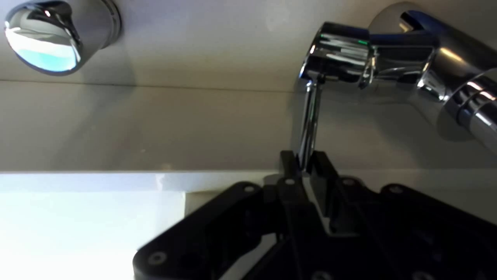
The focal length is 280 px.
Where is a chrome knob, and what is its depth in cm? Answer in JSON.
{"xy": [44, 42], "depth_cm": 16.1}
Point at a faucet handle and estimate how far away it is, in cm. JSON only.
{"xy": [309, 121], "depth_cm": 16.8}
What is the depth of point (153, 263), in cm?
8.1
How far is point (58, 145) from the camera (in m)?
0.187
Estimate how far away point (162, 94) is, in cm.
24.0
